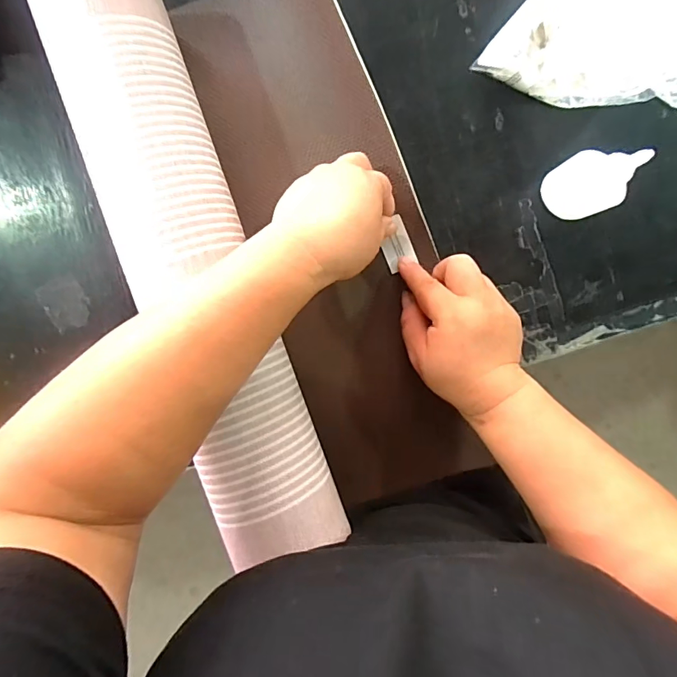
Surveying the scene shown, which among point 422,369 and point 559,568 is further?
point 422,369

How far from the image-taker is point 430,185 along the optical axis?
0.384 meters

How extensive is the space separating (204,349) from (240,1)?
1.060 ft

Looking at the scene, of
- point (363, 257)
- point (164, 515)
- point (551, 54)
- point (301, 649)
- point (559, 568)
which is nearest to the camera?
point (301, 649)

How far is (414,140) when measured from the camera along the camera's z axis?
1.243 feet

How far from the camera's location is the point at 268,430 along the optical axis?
33.3cm

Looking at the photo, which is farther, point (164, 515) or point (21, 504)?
point (164, 515)

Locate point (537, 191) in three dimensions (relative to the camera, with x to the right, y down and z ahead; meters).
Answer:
(0.175, -0.131, 0.380)

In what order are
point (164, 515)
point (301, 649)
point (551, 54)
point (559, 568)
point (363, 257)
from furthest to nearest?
point (164, 515), point (551, 54), point (363, 257), point (559, 568), point (301, 649)

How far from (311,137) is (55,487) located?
315 millimetres

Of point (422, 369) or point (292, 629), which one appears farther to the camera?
point (422, 369)

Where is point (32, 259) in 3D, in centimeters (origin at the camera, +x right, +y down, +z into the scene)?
(-29.5, -7.8, 42.7)

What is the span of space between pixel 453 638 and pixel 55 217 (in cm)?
45.8

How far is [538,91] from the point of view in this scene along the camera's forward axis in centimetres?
36.1

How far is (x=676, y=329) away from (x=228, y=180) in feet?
4.368

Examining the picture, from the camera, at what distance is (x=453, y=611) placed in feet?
0.700

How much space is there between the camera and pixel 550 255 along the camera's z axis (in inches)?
15.20

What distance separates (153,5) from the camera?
33.4 cm

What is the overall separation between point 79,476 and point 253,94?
0.331 m

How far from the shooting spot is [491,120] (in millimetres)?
378

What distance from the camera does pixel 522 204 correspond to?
38.4cm

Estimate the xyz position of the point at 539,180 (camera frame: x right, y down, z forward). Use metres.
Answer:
(0.177, -0.140, 0.379)

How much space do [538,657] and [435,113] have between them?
38.2 cm
